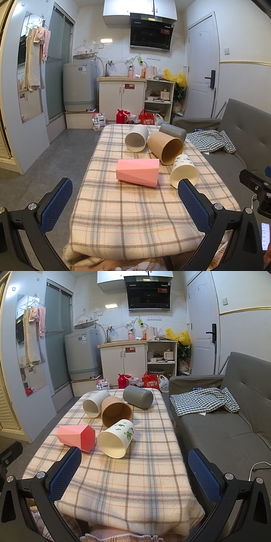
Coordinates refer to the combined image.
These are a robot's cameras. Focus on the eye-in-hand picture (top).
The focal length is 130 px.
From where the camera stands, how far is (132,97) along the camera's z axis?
1903 mm

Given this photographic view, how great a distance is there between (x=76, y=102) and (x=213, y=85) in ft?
6.39

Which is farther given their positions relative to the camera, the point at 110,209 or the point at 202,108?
the point at 202,108

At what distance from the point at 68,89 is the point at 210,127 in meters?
1.94

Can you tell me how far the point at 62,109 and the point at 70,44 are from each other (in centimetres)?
126.1

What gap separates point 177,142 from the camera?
14.83 inches

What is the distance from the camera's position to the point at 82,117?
6.080ft

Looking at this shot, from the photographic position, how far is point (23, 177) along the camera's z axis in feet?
2.55

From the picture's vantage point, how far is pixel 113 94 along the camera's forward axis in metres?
1.86

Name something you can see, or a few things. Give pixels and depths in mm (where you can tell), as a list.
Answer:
- pink faceted cup (137, 172): 268 mm
- plain white cup (137, 138): 424 mm
- washing machine (80, 85): 1653 mm
- brown cup (166, 147)
- plaid-covered table (125, 215): 210 mm
- grey cup (172, 132): 486 mm

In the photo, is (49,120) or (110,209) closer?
(110,209)

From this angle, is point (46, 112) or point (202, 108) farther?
point (202, 108)

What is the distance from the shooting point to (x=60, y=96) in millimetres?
1652

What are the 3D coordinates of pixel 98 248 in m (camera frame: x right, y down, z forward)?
(-0.055, 0.182, 0.139)

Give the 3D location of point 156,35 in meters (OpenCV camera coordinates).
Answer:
(0.414, -1.765, 1.735)

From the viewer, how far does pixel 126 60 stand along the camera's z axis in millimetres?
2005

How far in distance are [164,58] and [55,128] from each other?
218.5 centimetres

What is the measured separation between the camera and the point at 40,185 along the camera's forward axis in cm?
75.9
